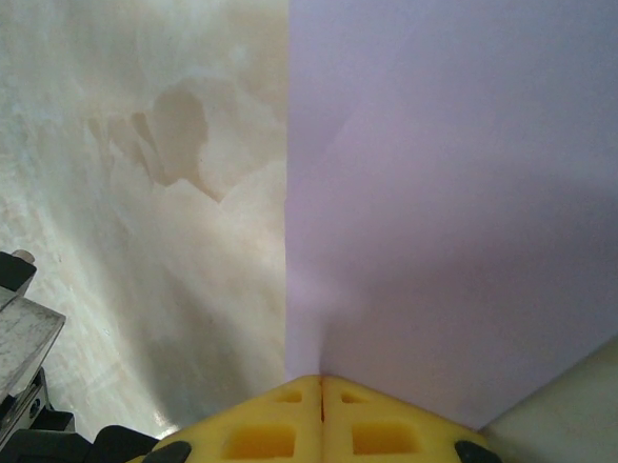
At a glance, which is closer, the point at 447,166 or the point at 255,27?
the point at 447,166

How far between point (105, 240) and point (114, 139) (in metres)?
0.05

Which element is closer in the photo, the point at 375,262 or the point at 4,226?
the point at 375,262

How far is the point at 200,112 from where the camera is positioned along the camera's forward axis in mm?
100

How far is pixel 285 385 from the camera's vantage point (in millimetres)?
84

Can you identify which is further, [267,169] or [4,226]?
[4,226]

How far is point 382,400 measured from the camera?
0.251ft

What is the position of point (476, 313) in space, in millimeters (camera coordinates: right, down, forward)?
(26, 13, 63)

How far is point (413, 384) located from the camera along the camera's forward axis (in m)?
0.07

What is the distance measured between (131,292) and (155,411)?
0.06 m

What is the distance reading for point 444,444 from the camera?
6.2 centimetres

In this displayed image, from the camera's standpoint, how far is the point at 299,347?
0.317ft

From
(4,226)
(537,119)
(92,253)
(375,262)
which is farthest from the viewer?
(4,226)

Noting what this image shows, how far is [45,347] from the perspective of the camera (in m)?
0.08

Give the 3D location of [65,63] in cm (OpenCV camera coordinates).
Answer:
(-8.8, -6.1, 15.2)

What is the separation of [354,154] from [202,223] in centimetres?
5.6

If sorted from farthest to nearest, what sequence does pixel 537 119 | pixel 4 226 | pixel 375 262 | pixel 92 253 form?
1. pixel 4 226
2. pixel 92 253
3. pixel 375 262
4. pixel 537 119

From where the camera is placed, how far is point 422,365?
0.07 metres

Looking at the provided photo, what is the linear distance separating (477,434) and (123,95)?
127mm

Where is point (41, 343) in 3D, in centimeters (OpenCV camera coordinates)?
(-4.7, 2.0, 7.3)

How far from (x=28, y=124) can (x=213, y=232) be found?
154 millimetres

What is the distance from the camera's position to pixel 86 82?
0.471ft

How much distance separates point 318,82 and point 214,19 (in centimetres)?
3.3
